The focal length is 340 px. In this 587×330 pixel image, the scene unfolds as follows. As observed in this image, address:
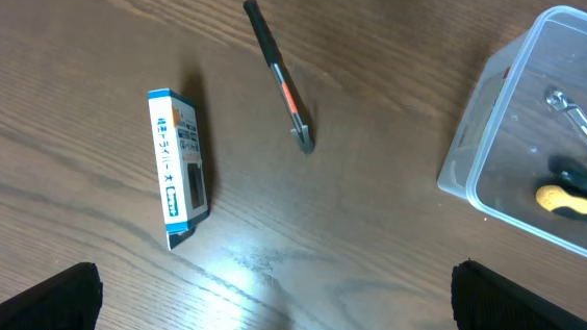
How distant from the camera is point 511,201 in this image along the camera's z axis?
38.0 centimetres

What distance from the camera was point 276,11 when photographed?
0.383 meters

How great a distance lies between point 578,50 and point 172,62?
17.53 inches

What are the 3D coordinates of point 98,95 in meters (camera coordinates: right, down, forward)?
(-0.229, -0.082, 0.386)

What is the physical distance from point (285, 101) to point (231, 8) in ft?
0.423

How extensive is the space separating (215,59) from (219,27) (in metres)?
0.038

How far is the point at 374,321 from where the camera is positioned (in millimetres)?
384

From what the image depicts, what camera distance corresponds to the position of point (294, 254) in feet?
1.262

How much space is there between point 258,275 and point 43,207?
0.266 m

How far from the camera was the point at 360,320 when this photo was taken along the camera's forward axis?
1.260 feet

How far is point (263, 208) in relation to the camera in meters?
0.385

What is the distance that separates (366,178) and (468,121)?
0.121m

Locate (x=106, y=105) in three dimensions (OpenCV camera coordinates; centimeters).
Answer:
(-21.8, -6.9, 38.6)

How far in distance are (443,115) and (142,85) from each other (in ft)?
1.137

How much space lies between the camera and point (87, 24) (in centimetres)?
38.6

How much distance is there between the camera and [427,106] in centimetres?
38.2

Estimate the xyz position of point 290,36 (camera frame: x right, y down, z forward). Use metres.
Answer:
(-0.003, -0.146, 0.383)

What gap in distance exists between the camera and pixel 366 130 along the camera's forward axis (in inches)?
15.06
